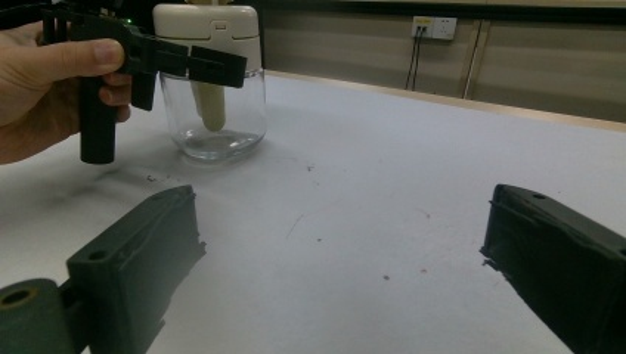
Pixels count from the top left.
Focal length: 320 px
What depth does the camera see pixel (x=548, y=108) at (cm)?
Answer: 127.0 cm
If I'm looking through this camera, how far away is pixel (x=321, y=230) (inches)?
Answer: 8.2 in
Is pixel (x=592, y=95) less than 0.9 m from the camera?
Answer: No
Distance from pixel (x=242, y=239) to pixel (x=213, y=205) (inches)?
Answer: 1.8 in
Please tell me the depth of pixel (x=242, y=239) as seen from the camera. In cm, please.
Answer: 20.2 cm
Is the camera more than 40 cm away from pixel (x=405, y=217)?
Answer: No
